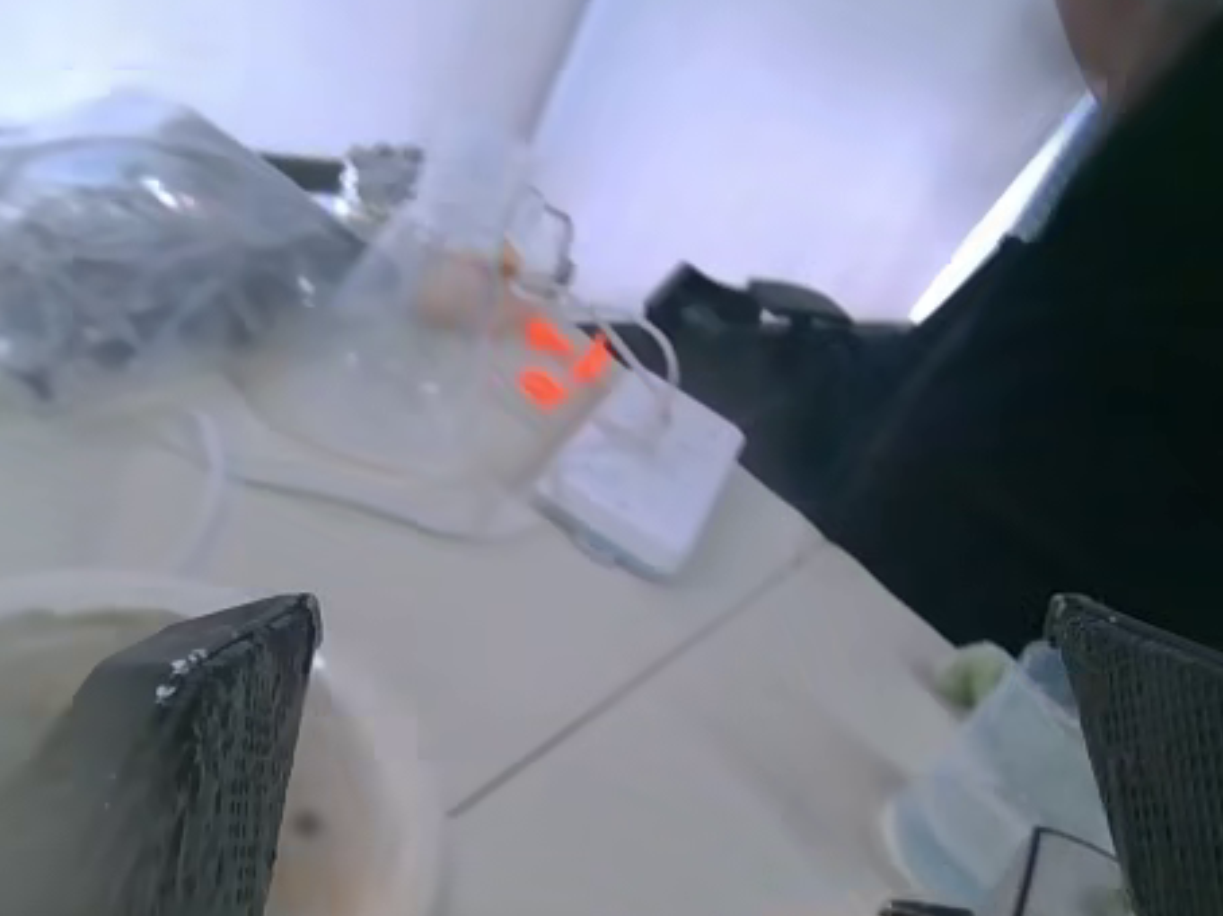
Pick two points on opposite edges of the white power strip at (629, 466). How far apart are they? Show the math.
Actual span: about 8.5 cm
Edges: (578, 435), (709, 514)
Span in pixels = sqrt((709 - 578)^2 + (514 - 435)^2) = 153 px
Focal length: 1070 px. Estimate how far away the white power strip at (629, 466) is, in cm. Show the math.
Depth = focal length * actual span / span in pixels = 1070 * 8.5 / 153 = 59.4 cm
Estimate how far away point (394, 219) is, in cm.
48.5
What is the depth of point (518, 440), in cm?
59.2
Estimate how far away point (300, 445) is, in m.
0.495
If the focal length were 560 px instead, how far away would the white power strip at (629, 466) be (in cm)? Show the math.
Depth = focal length * actual span / span in pixels = 560 * 8.5 / 153 = 31.1 cm
